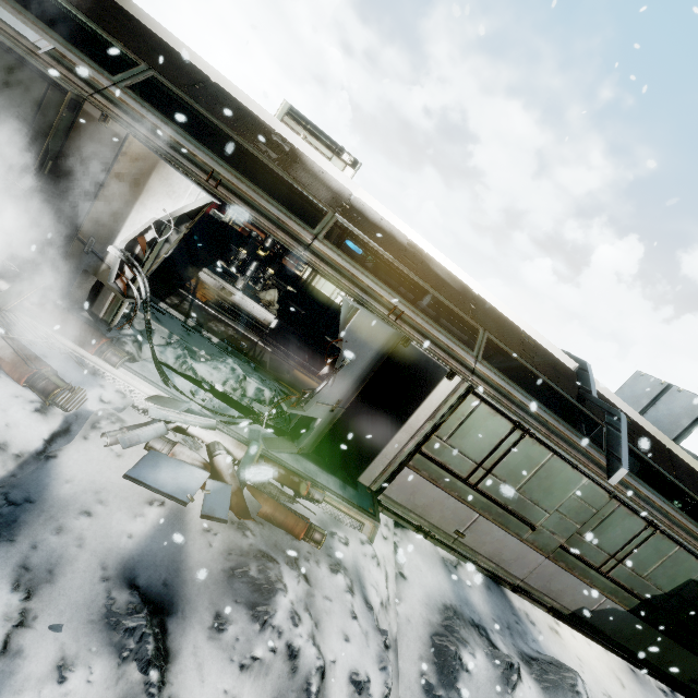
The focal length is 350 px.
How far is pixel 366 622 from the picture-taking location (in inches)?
161

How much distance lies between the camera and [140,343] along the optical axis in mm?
5398

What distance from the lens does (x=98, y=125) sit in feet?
16.1

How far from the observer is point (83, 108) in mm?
4867

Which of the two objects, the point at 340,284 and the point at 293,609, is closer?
the point at 293,609

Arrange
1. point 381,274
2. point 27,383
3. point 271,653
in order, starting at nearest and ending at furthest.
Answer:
point 271,653 < point 27,383 < point 381,274

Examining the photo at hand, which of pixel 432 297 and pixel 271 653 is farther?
pixel 432 297

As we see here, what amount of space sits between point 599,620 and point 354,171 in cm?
1239

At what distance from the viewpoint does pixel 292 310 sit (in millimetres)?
12844

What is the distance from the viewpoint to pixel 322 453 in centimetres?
634

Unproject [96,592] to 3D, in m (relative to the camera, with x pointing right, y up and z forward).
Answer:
(-2.15, -2.08, 2.98)

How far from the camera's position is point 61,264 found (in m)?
5.06

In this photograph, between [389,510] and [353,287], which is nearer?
[353,287]

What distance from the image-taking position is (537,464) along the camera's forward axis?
633cm

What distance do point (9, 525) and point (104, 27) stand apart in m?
7.98

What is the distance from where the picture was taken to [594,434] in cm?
762

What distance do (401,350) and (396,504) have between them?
295 cm

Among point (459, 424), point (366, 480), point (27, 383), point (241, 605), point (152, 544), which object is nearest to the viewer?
point (241, 605)

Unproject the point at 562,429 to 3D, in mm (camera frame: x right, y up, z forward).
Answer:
(4145, -1558, 6785)

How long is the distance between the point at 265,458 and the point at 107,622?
2.64 metres

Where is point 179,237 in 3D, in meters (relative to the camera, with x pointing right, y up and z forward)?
(-2.66, 1.75, 5.47)

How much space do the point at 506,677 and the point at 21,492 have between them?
6.33 meters

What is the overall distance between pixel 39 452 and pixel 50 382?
78 cm
